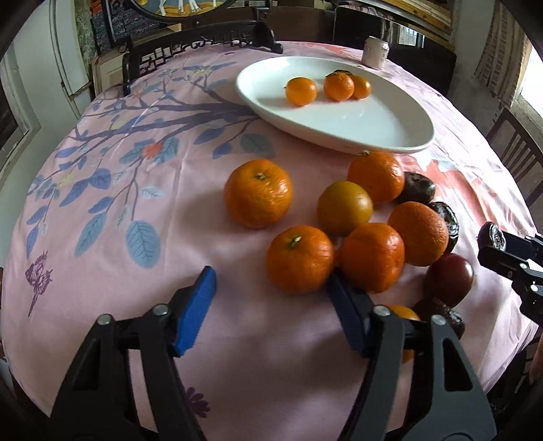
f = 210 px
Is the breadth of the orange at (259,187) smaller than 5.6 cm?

Yes.

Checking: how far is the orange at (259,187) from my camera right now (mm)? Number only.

120

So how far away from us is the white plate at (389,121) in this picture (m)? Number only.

0.221

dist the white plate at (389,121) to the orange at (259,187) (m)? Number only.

0.218

